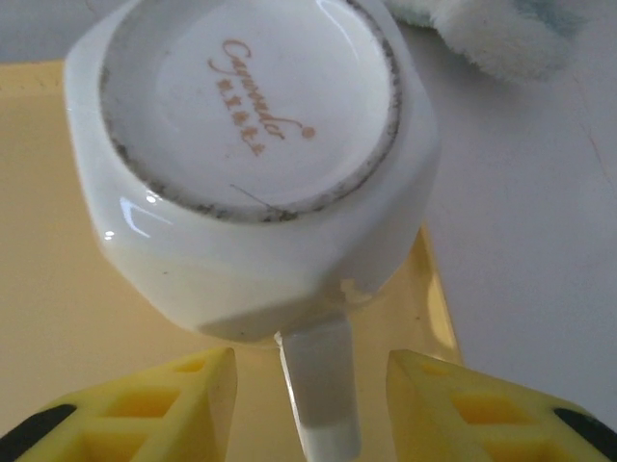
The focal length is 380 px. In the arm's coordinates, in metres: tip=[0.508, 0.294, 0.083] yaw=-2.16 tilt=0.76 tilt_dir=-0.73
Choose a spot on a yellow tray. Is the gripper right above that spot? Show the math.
Yellow tray: pixel (78, 329)
Spot straight below the gripper: (311, 366)
Error right in the picture ≈ -0.085 m
Error up in the picture ≈ 0.010 m
Picture right, in the arm's axes = (cos(yaw), sin(yaw)) = (cos(-2.16), sin(-2.16)) = (-0.556, -0.831)
Picture up, in the arm's axes = (-sin(yaw), cos(yaw)) = (0.831, -0.556)
Move = error right × picture right + error up × picture up = -0.085 × (-0.556, -0.831) + 0.010 × (0.831, -0.556) = (0.056, 0.065) m
New position = tip + move = (0.508, 0.294) + (0.056, 0.065) = (0.564, 0.359) m
Length of the move = √(0.056² + 0.065²) = 0.086 m
Lined up (within 0.02 m)? 0.086 ≥ 0.02, so no
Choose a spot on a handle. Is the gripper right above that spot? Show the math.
Handle: pixel (315, 350)
Spot straight below the gripper: (311, 366)
Error right in the picture ≈ -0.003 m
Error up in the picture ≈ 0.005 m
Picture right, in the arm's axes = (cos(yaw), sin(yaw)) = (cos(-2.16), sin(-2.16)) = (-0.556, -0.831)
Picture up, in the arm's axes = (-sin(yaw), cos(yaw)) = (0.831, -0.556)
Move = error right × picture right + error up × picture up = -0.003 × (-0.556, -0.831) + 0.005 × (0.831, -0.556) = (0.006, 0.000) m
New position = tip + move = (0.508, 0.294) + (0.006, 0.000) = (0.514, 0.294) m
Length of the move = √(0.006² + 0.000²) = 0.006 m
Lined up (within 0.02 m)? 0.006 < 0.02, so yes
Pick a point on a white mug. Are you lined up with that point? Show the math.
White mug: pixel (255, 137)
Spot straight below the gripper: (311, 366)
Error right in the picture ≈ -0.015 m
Error up in the picture ≈ 0.035 m
Picture right, in the arm's axes = (cos(yaw), sin(yaw)) = (cos(-2.16), sin(-2.16)) = (-0.556, -0.831)
Picture up, in the arm's axes = (-sin(yaw), cos(yaw)) = (0.831, -0.556)
Move = error right × picture right + error up × picture up = -0.015 × (-0.556, -0.831) + 0.035 × (0.831, -0.556) = (0.037, -0.007) m
New position = tip + move = (0.508, 0.294) + (0.037, -0.007) = (0.545, 0.287) m
Length of the move = √(0.037² + (-0.007)²) = 0.038 m
Lined up (within 0.02 m)? 0.038 ≥ 0.02, so no
